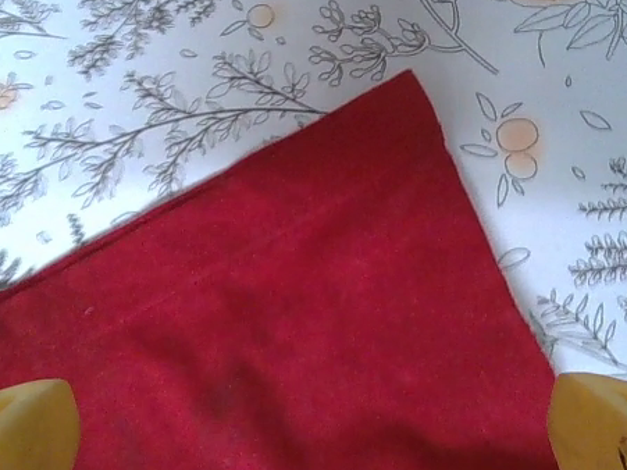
- How far is the spot at pixel x=373, y=423 from where the picture was taken? Answer in cm.
- 16.3 centimeters
- Depth check: which is nearer the camera, the spot at pixel x=57, y=413 or the spot at pixel x=310, y=206?
- the spot at pixel x=57, y=413
- Between the spot at pixel x=199, y=18 and the spot at pixel x=373, y=423, what's the distance? Answer in cm.
- 14.3 centimeters
- Depth to the spot at pixel x=408, y=327, please. Answer in cm.
- 16.4 centimeters
- camera to the spot at pixel x=113, y=244 distance pls
Answer in cm.
- 17.6 centimeters
- the camera and the spot at pixel x=389, y=139 less than 10 centimeters apart?
- no
- What distance separates the spot at pixel x=113, y=244 from the spot at pixel x=408, y=327? Answer in cm.
- 9.7 centimeters
- How far does the spot at pixel x=199, y=18 lie from the point of view of this shot? Answer in cm.
- 18.3 centimeters
